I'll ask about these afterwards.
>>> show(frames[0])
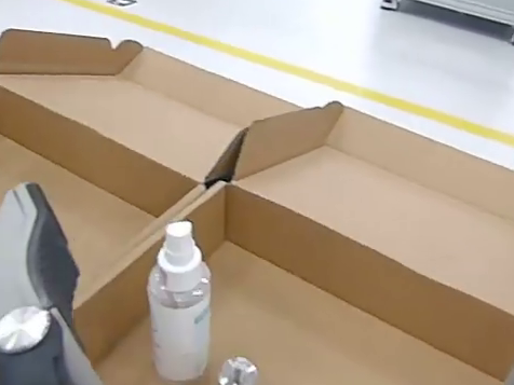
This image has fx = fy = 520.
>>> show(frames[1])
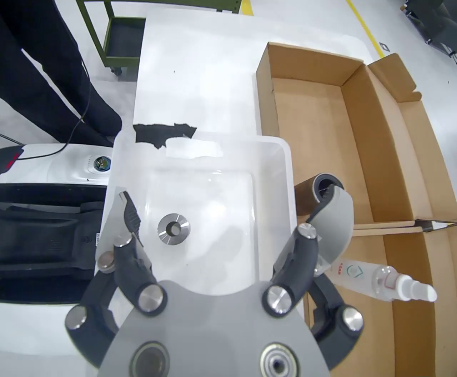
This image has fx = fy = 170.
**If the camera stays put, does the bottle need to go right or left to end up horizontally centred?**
Left

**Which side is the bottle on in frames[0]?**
Left

